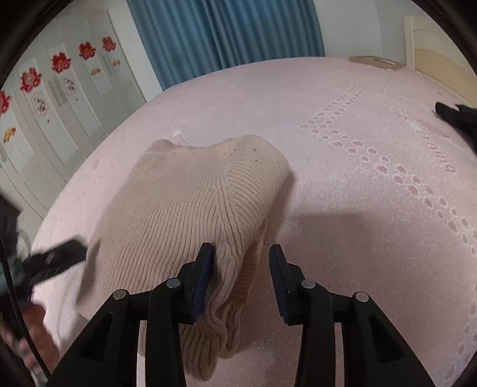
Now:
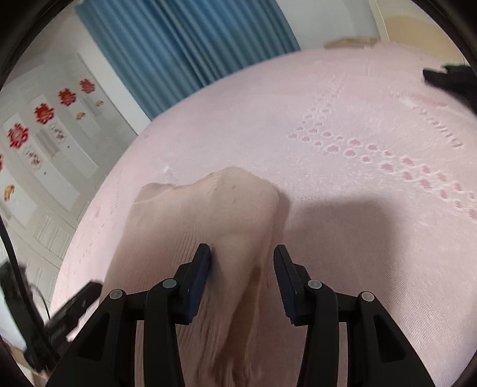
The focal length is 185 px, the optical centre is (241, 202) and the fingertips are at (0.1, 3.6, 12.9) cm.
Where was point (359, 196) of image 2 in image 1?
[354, 184]
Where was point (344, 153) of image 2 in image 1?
[346, 150]
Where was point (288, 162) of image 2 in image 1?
[296, 146]
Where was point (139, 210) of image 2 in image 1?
[148, 160]
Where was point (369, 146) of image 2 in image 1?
[369, 149]
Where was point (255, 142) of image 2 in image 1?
[268, 124]
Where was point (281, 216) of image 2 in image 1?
[284, 192]
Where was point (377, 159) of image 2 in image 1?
[374, 161]
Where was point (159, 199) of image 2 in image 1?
[170, 154]
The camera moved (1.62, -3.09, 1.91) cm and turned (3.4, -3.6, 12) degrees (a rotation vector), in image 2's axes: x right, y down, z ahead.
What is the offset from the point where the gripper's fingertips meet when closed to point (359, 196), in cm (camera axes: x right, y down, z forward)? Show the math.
Same point in image 1: (354, 184)
Lens distortion: too large to triangulate
Depth ≈ 15.6 cm
Right of the camera ≈ 11.7 cm
Down from the camera ≈ -0.6 cm
Offset = (right, down, depth) - fingertips = (11.7, -0.6, 15.6) - (0.1, 3.6, 12.9) = (11.6, -4.2, 2.7) cm
Between the fingers? no
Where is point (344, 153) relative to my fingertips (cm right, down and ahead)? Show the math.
Same point in image 1: (346, 150)
Lens distortion: too large to triangulate
Depth ≈ 19.8 cm
Right of the camera ≈ 12.7 cm
Down from the camera ≈ -6.1 cm
Offset = (right, down, depth) - fingertips = (12.7, -6.1, 19.8) - (0.1, 3.6, 12.9) = (12.6, -9.7, 6.9) cm
Between the fingers? no
